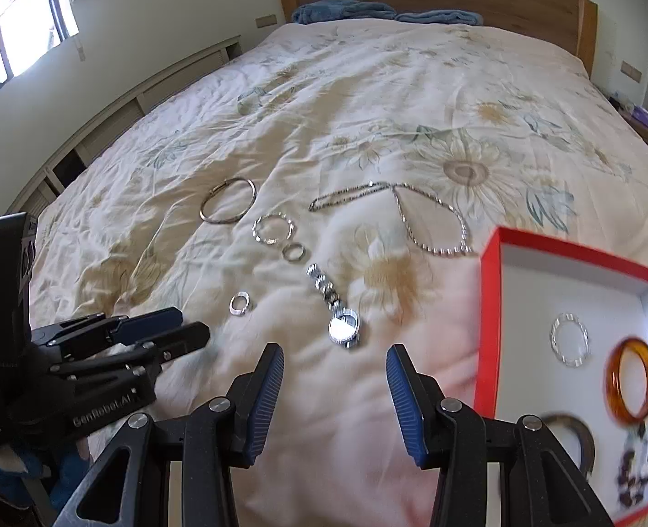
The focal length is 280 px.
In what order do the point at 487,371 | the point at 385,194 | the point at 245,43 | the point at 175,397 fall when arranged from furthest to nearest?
1. the point at 245,43
2. the point at 385,194
3. the point at 175,397
4. the point at 487,371

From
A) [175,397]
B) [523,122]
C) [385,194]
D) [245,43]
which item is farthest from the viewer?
[245,43]

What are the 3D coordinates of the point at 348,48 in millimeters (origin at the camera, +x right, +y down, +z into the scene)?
(71, -716, 735)

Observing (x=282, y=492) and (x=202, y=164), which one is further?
(x=202, y=164)

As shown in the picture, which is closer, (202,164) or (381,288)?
(381,288)

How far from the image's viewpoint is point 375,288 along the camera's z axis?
20.6cm

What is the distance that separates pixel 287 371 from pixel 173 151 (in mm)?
417

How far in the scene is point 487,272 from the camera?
16.9 cm

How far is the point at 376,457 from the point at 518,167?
12.43 inches

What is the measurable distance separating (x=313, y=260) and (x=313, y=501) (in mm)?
182

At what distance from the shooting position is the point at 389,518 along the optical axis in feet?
0.35

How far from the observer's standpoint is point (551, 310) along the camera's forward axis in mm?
160

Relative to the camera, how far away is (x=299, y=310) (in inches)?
8.19

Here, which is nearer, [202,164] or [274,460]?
[274,460]

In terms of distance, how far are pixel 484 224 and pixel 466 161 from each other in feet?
0.32

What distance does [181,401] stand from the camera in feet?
0.57

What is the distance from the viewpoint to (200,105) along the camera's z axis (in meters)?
0.63

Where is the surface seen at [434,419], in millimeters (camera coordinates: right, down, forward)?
(33, 47, 70)

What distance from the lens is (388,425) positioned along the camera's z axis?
0.15 metres

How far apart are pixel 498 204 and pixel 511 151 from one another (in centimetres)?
11.4

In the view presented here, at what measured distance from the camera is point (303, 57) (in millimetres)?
731

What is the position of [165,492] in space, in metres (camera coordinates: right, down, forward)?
(-0.047, 0.064, 0.051)

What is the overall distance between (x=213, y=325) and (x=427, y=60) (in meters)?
0.76
